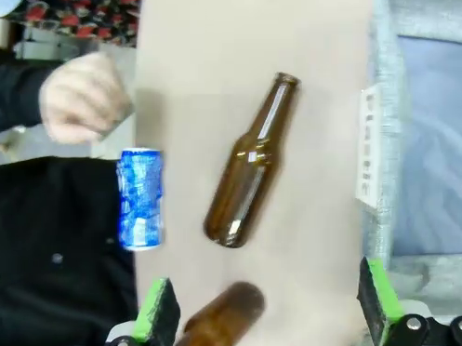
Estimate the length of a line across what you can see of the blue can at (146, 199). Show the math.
Physical size ≈ 5.5 cm
Edge pixels: (119, 199), (162, 199)
Size in pixels = 162 − 119 = 43 px
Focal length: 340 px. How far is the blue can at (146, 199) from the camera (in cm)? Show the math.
Depth = focal length × physical size / size in pixels = 340 × 5.5 / 43 = 43.5 cm
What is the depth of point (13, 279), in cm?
34.4
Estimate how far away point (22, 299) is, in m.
0.348
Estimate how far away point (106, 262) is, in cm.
48.2
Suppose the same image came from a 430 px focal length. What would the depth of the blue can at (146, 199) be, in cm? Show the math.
Depth = focal length × physical size / size in pixels = 430 × 5.5 / 43 = 55.0 cm
